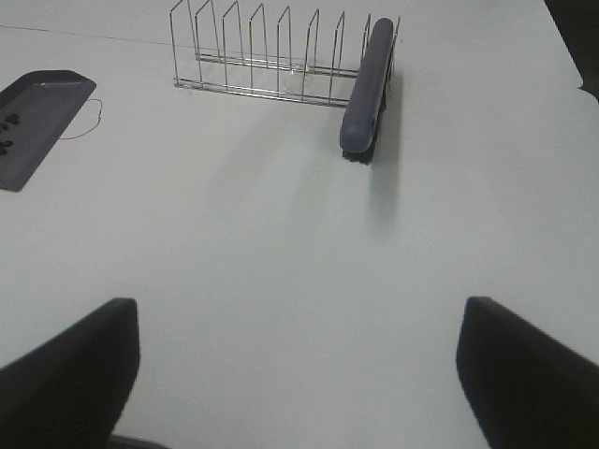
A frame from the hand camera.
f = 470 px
The gap from the gripper tips to the brush is around 38.3 cm.
